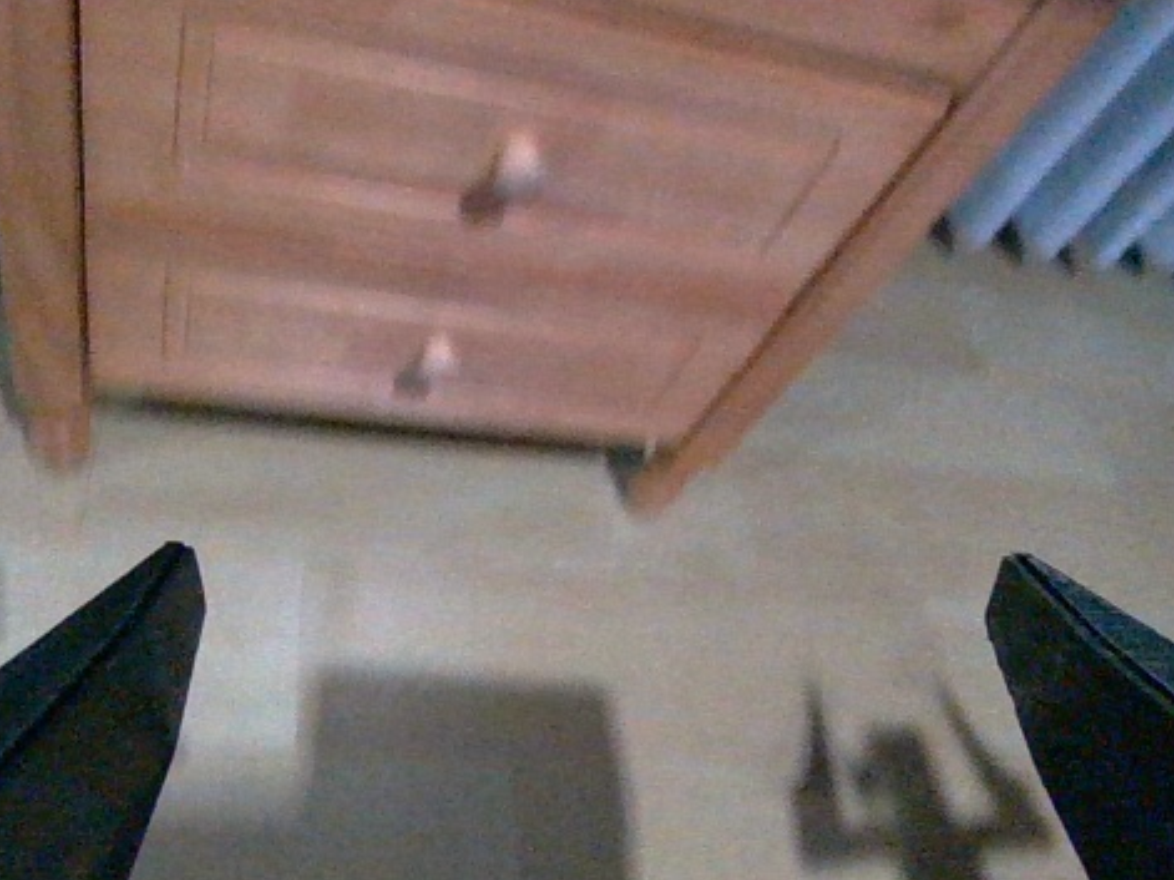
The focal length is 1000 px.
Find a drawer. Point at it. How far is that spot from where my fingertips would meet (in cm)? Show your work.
Where the fingertips would meet: at (589, 590), depth ~ 10.2 cm
Drawer: at (195, 330), depth ~ 51.0 cm
Forward = object depth - fingertip depth = 51.0 - 10.2 = 40.8 cm
Right of the fingertips ~ -16.6 cm
Down from the fingertips ~ -4.7 cm
Straight-line distance = sqrt(forward**2 + right**2 + down**2) = sqrt(40.8**2 + (-16.6)**2 + (-4.7)**2) = 44.3 cm
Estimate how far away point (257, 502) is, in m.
0.634
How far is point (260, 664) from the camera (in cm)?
57.8
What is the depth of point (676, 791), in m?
0.612
